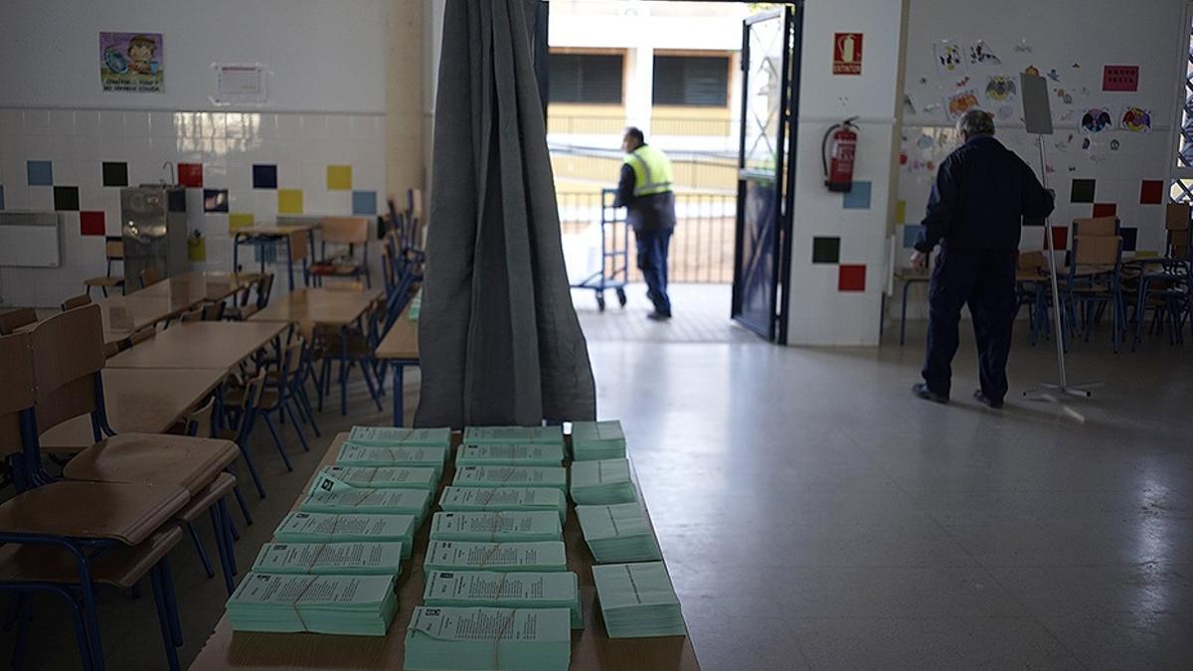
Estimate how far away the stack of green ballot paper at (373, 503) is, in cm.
262.7
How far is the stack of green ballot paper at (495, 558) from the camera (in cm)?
236.1
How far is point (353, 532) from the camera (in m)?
2.461
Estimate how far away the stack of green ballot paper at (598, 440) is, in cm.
310.9
